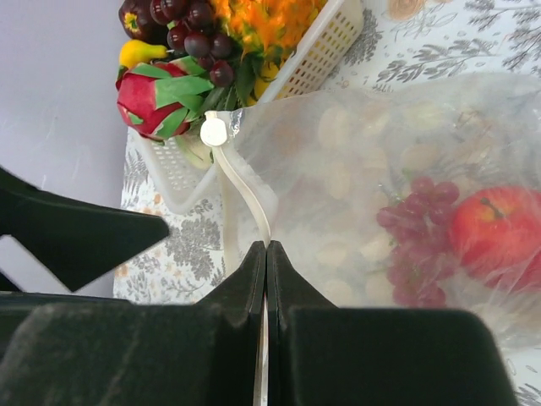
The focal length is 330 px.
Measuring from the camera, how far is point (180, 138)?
0.46 metres

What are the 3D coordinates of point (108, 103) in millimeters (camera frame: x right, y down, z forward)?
(-365, -232, 741)

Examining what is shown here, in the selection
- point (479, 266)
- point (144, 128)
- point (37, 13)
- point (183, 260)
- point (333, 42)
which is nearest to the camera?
point (479, 266)

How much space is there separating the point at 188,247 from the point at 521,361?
0.47 metres

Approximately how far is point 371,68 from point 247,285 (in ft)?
1.15

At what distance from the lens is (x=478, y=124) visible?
28.9 cm

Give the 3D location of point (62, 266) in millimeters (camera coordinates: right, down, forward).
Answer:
(-122, 35, 193)

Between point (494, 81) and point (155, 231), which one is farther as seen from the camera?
point (494, 81)

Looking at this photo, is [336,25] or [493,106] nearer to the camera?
[493,106]

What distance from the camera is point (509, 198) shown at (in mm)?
253

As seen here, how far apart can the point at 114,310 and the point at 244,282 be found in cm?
6.4

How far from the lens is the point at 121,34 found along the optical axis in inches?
29.30

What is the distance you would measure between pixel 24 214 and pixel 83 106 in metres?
0.63

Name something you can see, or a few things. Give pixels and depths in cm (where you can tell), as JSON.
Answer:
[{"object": "zipper", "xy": [245, 190]}, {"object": "white slider", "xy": [214, 131], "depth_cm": 17.2}]

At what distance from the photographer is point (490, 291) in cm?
26.9

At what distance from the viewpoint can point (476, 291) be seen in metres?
0.27

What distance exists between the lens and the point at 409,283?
29.3 cm

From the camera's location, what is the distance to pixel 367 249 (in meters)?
0.31
